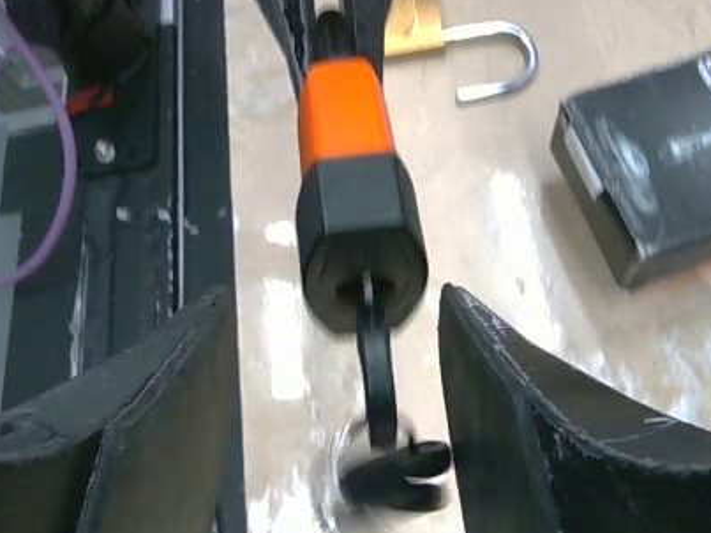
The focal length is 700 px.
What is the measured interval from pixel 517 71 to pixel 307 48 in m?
0.342

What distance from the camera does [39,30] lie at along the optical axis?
16.70 inches

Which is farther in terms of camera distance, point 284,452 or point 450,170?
point 450,170

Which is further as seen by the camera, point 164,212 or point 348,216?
point 164,212

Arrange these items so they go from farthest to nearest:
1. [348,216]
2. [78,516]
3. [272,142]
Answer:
[272,142] → [348,216] → [78,516]

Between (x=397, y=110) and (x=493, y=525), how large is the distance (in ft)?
1.300

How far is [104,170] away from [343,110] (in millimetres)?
385

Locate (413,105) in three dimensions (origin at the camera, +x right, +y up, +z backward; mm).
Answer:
(40, 111, -470)

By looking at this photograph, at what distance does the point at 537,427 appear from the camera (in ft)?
0.257

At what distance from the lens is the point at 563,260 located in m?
0.417

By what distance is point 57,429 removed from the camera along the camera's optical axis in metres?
0.074

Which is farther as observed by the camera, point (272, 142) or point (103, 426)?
point (272, 142)

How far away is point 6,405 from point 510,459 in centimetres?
41.4

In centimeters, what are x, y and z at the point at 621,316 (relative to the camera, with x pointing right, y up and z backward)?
(15.1, -2.8, -40.0)

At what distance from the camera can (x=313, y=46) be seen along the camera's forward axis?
0.523ft

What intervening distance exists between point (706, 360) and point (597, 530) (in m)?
0.368

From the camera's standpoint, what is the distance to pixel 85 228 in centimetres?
46.5

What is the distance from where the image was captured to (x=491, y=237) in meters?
0.429

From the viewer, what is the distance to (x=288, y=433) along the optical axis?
404 millimetres

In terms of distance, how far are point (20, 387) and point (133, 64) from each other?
238 millimetres

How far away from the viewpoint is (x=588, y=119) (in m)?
0.361

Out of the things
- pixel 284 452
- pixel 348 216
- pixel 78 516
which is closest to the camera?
pixel 78 516

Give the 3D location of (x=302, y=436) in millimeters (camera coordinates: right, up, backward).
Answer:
(-30, -96, -402)
